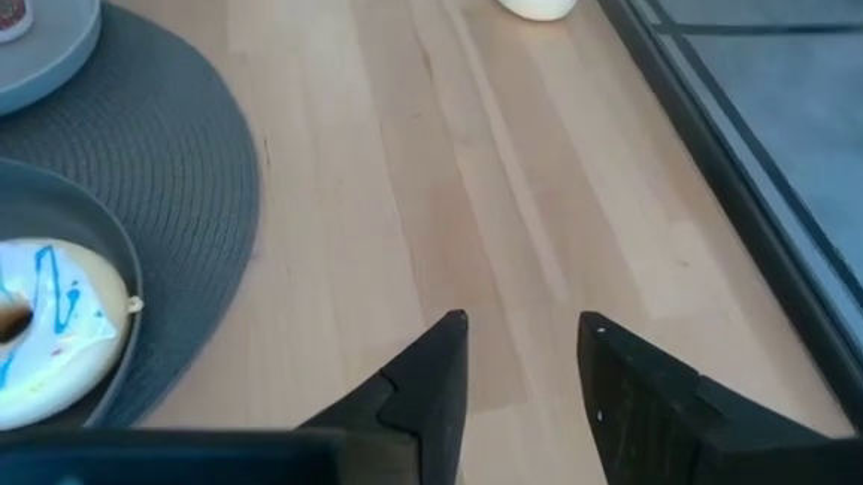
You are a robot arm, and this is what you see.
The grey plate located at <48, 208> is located 272 mm from the end effector's fingertips.
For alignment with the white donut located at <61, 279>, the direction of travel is left.
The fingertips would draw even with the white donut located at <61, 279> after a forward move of 91 mm.
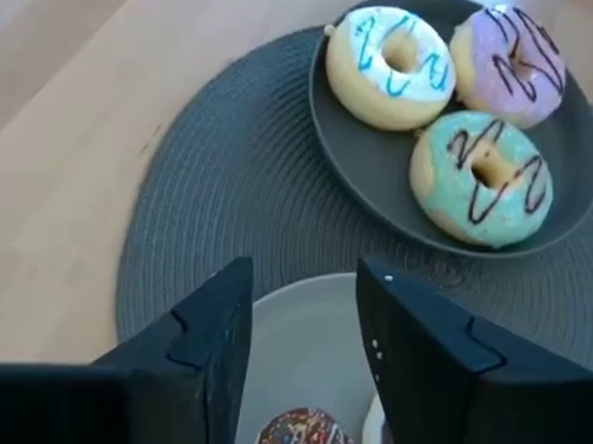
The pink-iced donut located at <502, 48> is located 249 mm from the end effector's fingertips.
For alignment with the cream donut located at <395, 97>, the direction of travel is right.
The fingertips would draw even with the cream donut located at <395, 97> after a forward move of 167 mm.
